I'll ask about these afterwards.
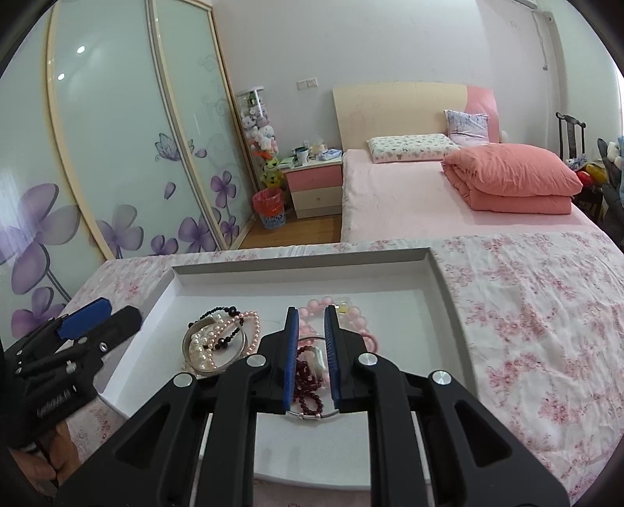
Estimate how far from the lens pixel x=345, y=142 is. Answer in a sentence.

The depth of pixel x=345, y=142 is 182.1 cm.

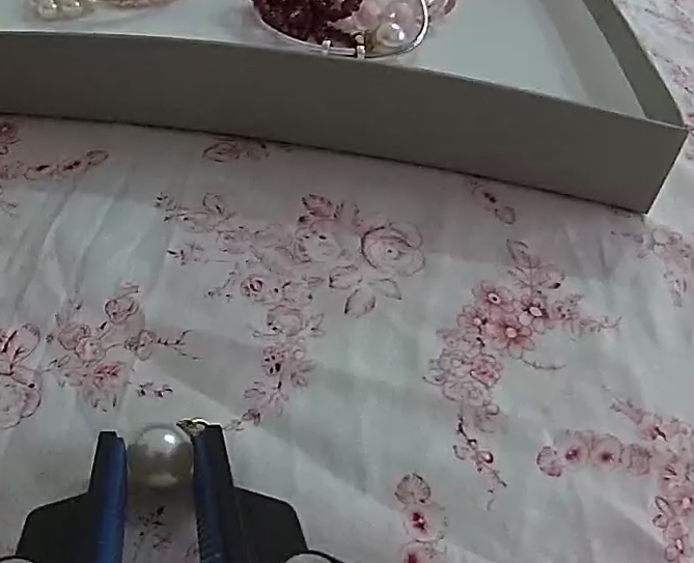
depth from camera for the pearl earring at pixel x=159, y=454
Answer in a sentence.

The camera depth at the pearl earring at pixel x=159, y=454 is 11.4 cm.

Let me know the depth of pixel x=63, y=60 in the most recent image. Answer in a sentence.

Pixel x=63, y=60 in the most recent image is at a depth of 16.5 cm.

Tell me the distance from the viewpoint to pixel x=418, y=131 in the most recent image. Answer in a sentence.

The photo places pixel x=418, y=131 in the most recent image at a depth of 17.9 cm.

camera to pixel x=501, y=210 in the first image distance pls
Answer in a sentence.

From the lens, pixel x=501, y=210 in the first image is about 77.9 cm away.

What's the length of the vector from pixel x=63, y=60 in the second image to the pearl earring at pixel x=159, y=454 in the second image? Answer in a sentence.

A straight line from pixel x=63, y=60 in the second image to the pearl earring at pixel x=159, y=454 in the second image would be 12.0 cm long.

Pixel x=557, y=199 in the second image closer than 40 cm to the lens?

Yes.

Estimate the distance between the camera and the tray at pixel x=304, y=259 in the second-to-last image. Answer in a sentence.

The distance from the camera to the tray at pixel x=304, y=259 in the second-to-last image is 25.4 cm.

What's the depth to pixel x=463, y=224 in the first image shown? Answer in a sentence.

The range from the camera to pixel x=463, y=224 in the first image shown is 79.9 cm.

